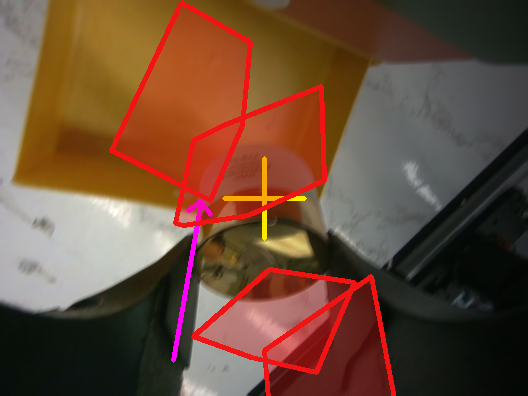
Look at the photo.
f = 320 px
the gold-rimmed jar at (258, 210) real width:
49 millimetres
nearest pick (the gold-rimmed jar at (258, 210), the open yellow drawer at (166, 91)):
the gold-rimmed jar
